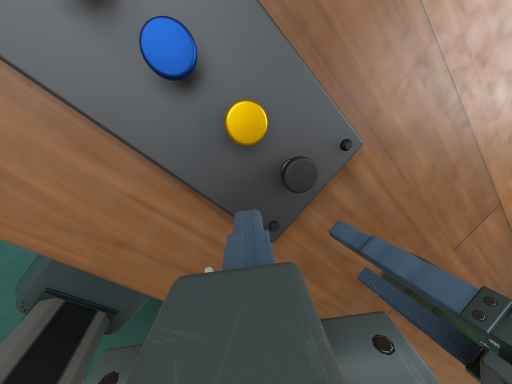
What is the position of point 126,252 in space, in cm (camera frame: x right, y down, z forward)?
(-17.0, 8.0, 25.8)

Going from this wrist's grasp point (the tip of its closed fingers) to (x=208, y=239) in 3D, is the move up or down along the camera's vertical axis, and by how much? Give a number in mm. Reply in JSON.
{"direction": "down", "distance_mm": 45}

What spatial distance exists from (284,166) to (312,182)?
0.135ft

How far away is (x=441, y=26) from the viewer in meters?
0.26

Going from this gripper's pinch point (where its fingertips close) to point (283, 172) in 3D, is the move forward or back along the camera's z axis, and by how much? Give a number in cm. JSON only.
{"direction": "forward", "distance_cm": 6.8}

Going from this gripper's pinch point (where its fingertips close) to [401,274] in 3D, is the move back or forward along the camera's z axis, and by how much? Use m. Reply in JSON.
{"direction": "back", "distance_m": 0.039}

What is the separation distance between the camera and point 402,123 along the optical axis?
0.30 m

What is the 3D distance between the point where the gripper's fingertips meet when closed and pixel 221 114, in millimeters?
125

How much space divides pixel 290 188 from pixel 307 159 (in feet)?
0.13

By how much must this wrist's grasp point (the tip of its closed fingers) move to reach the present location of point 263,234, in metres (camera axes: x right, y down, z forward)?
(0.011, 0.004, -0.044)

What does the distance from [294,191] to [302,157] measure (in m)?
0.04

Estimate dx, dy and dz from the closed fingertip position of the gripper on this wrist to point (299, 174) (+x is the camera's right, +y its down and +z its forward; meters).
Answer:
(0.059, -0.044, 0.068)

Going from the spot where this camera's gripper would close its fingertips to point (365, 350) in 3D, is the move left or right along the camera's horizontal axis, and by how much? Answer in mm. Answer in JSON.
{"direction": "right", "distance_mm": 33}

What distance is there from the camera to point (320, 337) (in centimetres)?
3.1

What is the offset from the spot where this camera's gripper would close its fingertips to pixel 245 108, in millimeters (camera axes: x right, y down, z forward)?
(-4, -107, 29)

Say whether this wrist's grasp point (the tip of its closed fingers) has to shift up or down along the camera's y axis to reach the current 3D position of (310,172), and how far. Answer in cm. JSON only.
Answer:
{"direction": "up", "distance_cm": 4.7}

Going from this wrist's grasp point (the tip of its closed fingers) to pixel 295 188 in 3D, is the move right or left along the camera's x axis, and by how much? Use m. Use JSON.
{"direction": "right", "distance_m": 0.055}

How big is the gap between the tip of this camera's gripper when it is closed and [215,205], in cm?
11.2

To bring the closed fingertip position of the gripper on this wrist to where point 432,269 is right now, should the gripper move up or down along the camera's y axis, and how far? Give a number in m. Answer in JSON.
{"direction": "down", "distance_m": 0.025}

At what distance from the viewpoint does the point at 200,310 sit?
0.04 meters
